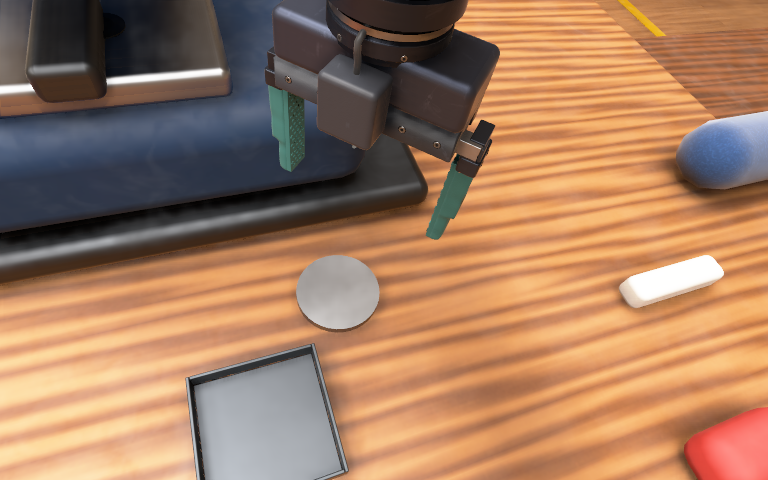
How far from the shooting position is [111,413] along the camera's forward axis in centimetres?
35.3

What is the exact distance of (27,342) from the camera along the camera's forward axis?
37.3 centimetres

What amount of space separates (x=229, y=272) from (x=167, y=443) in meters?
0.15

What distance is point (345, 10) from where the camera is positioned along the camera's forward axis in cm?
19.3

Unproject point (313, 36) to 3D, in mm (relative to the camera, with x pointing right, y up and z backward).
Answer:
(-35, 101, -222)

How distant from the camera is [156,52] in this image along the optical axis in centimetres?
35.1

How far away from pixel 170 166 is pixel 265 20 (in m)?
0.18

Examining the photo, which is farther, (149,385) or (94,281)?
(94,281)

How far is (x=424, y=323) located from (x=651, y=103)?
549 mm

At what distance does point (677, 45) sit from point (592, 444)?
939mm

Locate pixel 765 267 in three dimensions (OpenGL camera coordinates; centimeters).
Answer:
(45.9, -3.3, -53.9)

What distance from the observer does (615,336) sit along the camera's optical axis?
456 mm

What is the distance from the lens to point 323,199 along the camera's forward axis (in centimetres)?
45.9

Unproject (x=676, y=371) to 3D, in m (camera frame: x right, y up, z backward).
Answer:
(0.290, -0.130, -0.444)

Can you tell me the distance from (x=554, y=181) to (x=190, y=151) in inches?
16.86

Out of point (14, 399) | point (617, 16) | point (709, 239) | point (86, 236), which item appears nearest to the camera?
point (14, 399)

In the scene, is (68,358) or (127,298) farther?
(127,298)

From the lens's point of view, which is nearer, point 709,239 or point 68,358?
point 68,358

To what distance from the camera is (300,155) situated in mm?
339

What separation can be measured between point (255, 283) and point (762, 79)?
43.51 inches

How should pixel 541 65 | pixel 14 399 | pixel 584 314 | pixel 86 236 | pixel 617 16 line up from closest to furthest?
1. pixel 14 399
2. pixel 86 236
3. pixel 584 314
4. pixel 541 65
5. pixel 617 16

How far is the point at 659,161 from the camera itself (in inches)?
24.54

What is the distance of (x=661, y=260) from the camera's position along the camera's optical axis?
52.2 cm
